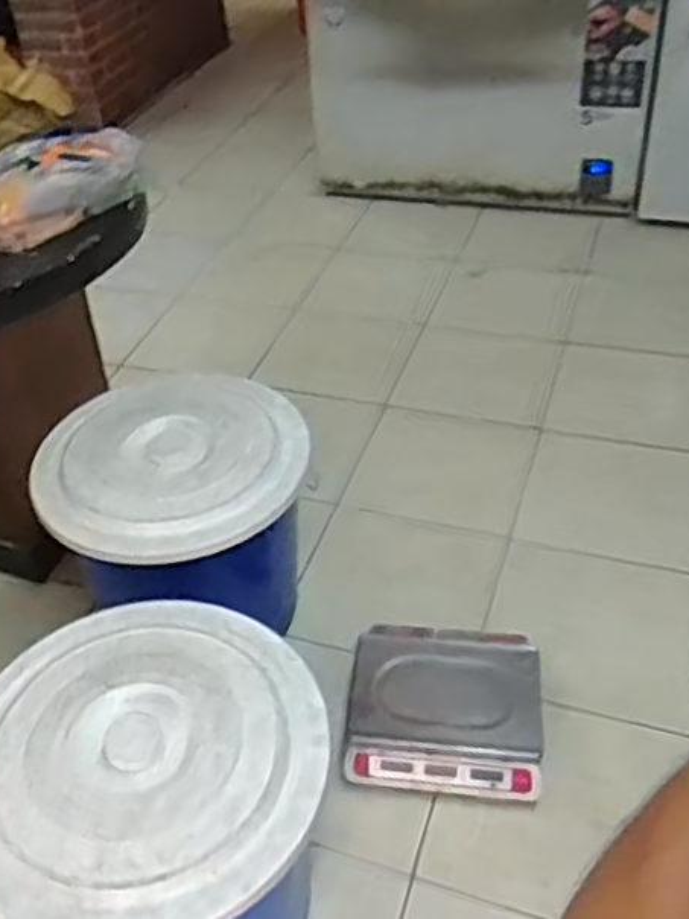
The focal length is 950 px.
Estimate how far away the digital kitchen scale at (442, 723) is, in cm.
171.8
